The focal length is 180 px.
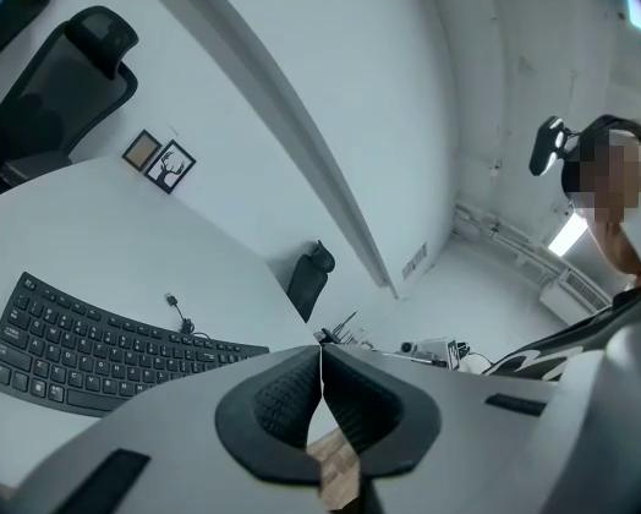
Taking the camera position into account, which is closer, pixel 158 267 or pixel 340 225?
pixel 158 267

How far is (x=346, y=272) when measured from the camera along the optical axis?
1.727 m

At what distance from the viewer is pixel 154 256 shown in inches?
13.85

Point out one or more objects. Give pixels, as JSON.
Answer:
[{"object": "keyboard", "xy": [102, 349]}]

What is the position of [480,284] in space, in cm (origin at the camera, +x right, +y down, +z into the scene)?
(239.5, 40.3, 224.8)

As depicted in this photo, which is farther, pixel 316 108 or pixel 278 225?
pixel 278 225

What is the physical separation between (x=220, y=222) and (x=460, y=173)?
2.595m

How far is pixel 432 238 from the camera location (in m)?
2.247

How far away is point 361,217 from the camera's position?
1.337m

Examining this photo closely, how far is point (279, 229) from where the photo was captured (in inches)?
44.36

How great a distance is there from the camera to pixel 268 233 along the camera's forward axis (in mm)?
1096

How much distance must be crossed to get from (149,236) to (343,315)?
199.6cm

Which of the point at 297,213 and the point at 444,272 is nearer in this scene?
the point at 297,213

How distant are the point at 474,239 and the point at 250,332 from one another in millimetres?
3324

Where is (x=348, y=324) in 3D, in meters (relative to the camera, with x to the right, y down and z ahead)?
(0.353, 0.873, 2.269)

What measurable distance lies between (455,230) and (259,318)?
128.14 inches

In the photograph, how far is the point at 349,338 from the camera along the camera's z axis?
95.35 inches

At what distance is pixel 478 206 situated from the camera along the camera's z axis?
1.974 metres
